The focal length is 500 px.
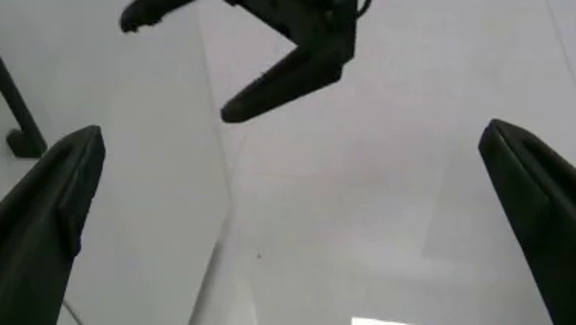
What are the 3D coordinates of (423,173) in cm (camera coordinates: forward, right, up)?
(109.5, 28.4, -2.6)

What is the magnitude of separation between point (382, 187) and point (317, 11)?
801 mm

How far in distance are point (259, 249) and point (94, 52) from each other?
59.3 centimetres

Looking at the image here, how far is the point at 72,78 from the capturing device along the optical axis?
1.427ft

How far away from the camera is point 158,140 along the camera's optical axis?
0.61 meters

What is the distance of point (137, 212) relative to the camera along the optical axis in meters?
0.57

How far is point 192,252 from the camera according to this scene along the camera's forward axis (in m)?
0.75

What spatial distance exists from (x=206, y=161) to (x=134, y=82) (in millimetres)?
253

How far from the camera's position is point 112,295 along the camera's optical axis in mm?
530

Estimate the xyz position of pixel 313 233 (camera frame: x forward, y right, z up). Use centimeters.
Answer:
(99.5, 4.6, -14.1)

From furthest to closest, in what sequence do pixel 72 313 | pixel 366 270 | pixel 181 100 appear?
pixel 366 270 → pixel 181 100 → pixel 72 313

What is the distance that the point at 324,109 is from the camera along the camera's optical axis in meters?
1.24

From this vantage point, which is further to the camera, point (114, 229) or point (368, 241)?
point (368, 241)

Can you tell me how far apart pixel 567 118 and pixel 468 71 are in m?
0.26

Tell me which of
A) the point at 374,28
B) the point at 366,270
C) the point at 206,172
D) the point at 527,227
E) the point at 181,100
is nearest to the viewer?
the point at 527,227

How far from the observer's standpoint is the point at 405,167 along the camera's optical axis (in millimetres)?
1105

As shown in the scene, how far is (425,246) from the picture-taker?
97.4 centimetres

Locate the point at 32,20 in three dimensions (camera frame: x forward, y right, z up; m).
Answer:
(0.382, -0.198, 0.109)

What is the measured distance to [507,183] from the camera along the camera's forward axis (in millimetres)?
124

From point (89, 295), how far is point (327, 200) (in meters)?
0.63

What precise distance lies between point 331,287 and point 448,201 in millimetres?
313

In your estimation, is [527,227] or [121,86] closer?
[527,227]

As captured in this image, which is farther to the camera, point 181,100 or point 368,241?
point 368,241
